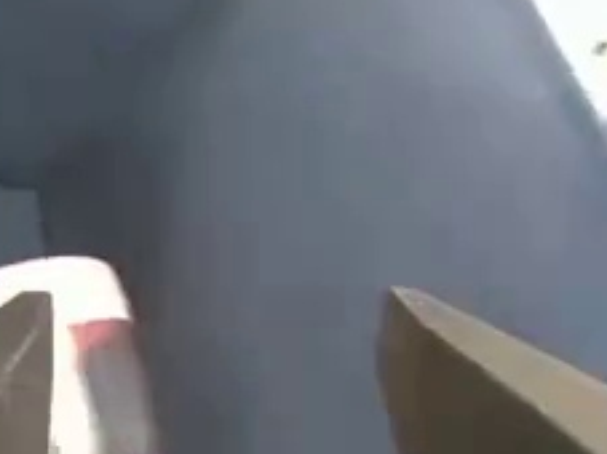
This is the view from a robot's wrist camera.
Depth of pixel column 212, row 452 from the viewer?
33.4 centimeters
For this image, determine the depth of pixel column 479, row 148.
27.2 centimeters
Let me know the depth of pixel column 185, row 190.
35.9 centimeters
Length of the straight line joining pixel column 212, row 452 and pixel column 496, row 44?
17.9 centimeters
